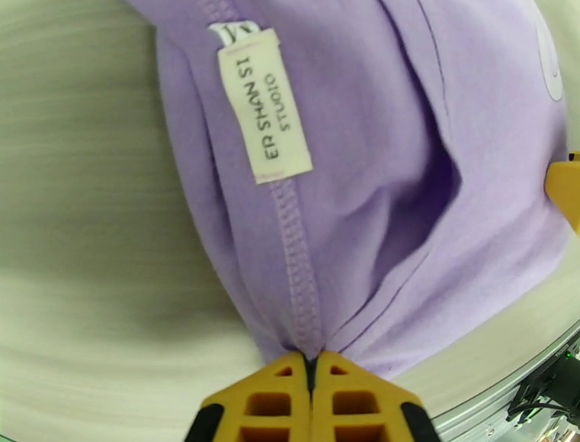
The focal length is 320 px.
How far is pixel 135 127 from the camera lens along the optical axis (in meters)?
0.092

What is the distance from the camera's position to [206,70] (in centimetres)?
8.3

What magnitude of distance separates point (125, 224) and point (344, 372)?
82 millimetres

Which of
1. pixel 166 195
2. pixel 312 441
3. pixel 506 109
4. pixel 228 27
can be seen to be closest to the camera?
pixel 312 441

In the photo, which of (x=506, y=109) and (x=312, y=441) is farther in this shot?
(x=506, y=109)

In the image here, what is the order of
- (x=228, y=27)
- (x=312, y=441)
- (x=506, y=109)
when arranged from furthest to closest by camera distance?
(x=506, y=109), (x=228, y=27), (x=312, y=441)

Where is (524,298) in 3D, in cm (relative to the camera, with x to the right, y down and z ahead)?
(18.1, 6.1, 19.0)

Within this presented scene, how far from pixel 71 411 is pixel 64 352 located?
0.131 ft

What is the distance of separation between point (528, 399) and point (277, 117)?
41.0 centimetres

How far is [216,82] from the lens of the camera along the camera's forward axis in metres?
0.084

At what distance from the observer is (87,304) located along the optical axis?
0.098 metres

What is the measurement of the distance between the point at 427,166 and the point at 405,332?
0.242 feet

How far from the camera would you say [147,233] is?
10.1 centimetres

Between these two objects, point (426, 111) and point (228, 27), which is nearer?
point (228, 27)

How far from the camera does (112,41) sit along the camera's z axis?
82 mm

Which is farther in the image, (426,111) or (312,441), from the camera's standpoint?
(426,111)

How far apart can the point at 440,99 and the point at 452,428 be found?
26.1 cm

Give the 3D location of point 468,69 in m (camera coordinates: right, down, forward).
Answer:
(0.076, -0.065, 0.109)

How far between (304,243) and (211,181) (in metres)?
0.034

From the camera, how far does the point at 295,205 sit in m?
0.095

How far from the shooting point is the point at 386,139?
0.102m

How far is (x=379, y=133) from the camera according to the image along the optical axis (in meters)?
0.101

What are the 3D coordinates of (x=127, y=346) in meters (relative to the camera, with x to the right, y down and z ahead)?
(-0.064, 0.049, 0.106)
